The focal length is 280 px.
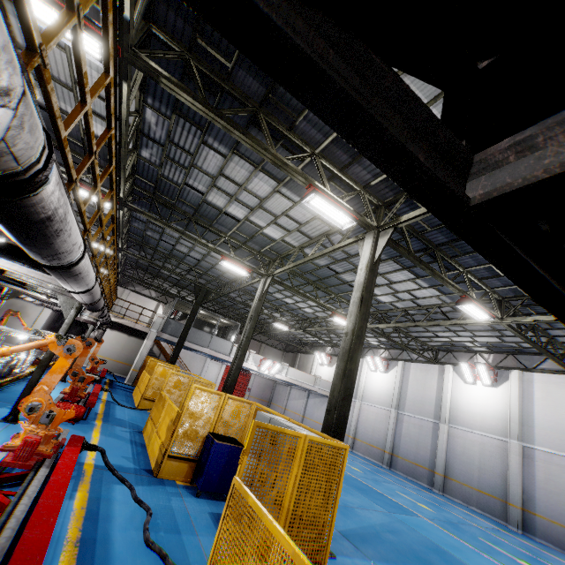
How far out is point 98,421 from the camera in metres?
9.74

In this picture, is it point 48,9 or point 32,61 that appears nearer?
point 32,61

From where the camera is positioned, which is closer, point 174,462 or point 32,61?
point 32,61

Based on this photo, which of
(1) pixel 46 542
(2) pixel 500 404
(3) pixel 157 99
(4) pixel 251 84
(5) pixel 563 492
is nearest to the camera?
(1) pixel 46 542

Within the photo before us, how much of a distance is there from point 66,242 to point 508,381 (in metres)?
22.2

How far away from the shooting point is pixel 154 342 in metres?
32.6

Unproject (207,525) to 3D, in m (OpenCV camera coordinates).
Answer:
(-1.47, 4.75, 5.52)

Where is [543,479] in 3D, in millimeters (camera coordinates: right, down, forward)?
(13065, 9882, 14148)

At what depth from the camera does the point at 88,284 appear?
4.63m

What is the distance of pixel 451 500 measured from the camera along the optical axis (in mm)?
16703

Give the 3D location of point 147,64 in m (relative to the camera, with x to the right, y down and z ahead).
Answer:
(-2.85, -4.61, 5.98)

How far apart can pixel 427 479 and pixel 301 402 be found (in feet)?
53.2

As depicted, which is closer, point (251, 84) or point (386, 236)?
point (251, 84)

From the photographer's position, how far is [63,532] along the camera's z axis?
13.5ft

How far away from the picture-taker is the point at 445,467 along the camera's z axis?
1789 centimetres

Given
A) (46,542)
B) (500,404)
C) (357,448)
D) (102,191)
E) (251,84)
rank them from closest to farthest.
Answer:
(46,542)
(251,84)
(102,191)
(500,404)
(357,448)

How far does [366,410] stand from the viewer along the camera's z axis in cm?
2466

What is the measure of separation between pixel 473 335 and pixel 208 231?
16696mm

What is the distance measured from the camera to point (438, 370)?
20.9m

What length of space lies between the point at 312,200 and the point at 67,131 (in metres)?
5.73

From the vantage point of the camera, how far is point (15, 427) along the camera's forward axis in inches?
279

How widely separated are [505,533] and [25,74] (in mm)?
20564

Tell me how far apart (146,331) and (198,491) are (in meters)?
17.5
